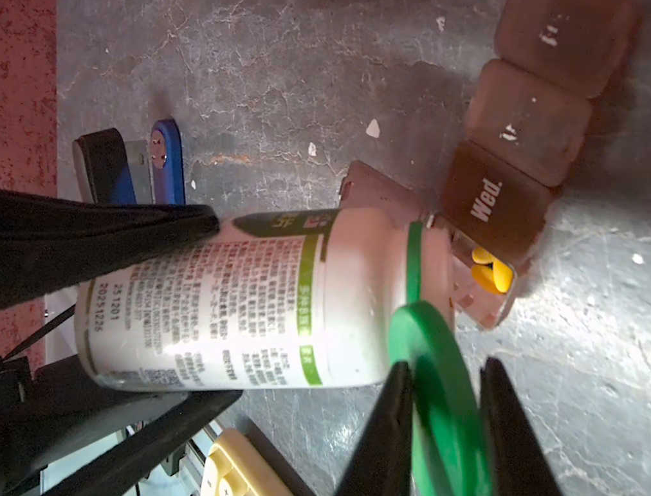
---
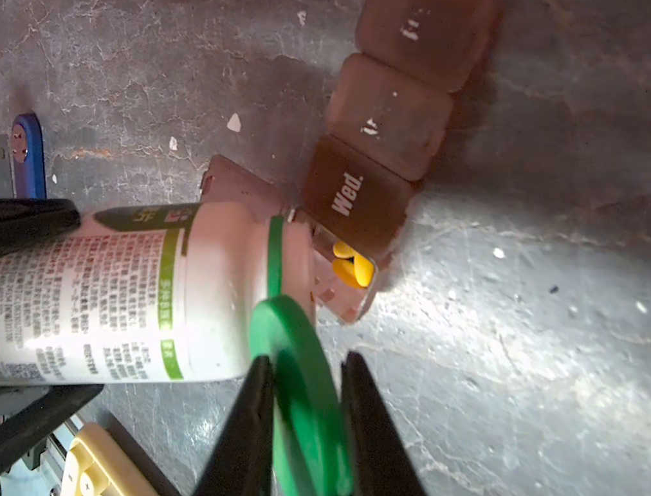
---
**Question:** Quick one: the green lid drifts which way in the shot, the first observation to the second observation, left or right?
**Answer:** left

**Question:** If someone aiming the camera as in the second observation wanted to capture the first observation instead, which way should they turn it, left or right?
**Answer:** left

